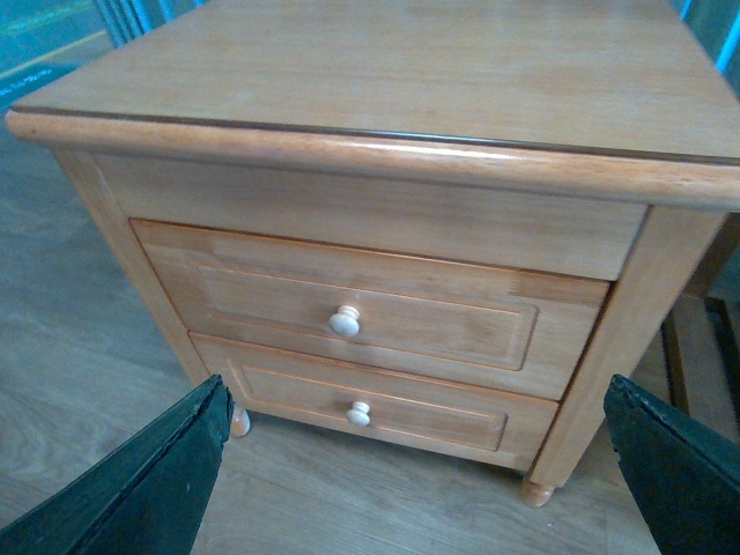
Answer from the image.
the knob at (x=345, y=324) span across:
2.3 centimetres.
